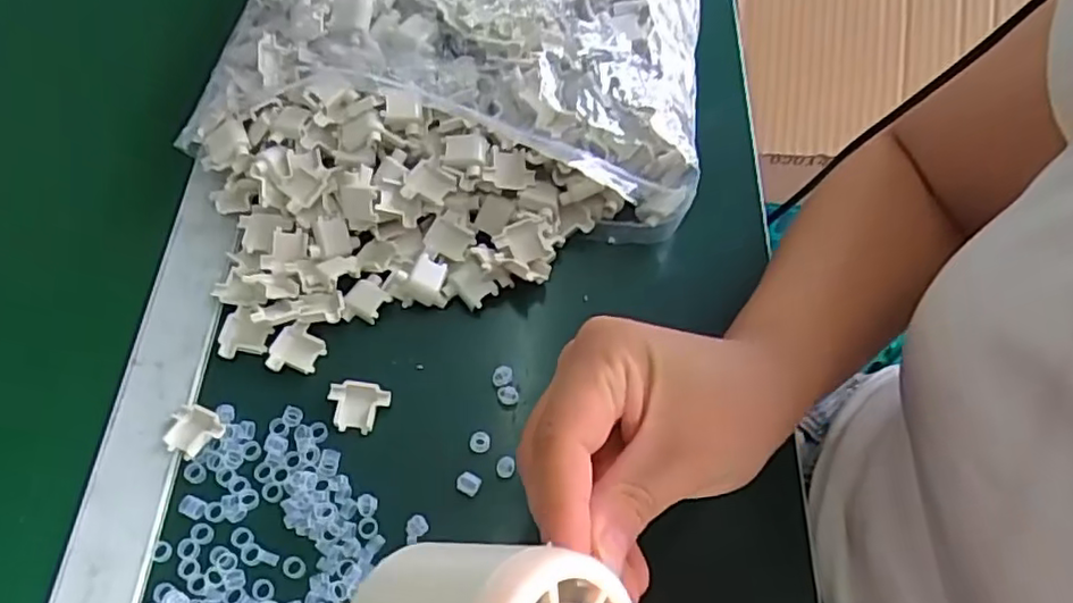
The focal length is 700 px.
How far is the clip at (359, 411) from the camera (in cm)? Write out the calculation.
Edges: (326, 398), (391, 398)
Actual size ≈ 3.2 cm
Apparent size = 391 - 326 = 65 px
Depth = focal length × actual size / apparent size = 700 × 3.2 / 65 = 34.5 cm
